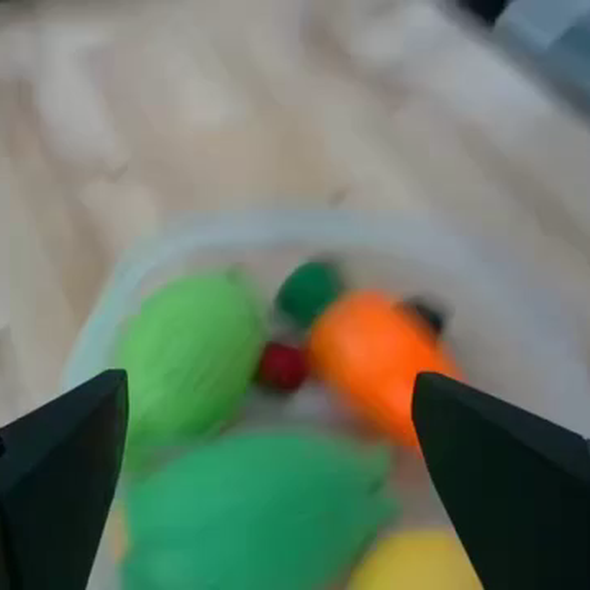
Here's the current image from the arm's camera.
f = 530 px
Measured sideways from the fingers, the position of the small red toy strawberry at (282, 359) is 13 millimetres right.
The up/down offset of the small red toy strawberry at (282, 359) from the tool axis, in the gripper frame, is 42 millimetres down.
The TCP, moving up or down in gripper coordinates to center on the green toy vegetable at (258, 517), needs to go 59 millimetres down.
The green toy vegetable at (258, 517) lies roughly 66 millimetres from the fingertips.
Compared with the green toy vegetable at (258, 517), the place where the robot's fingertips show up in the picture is higher.
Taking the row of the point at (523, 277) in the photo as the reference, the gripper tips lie below it.
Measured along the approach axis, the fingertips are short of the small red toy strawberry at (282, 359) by 100 millimetres.
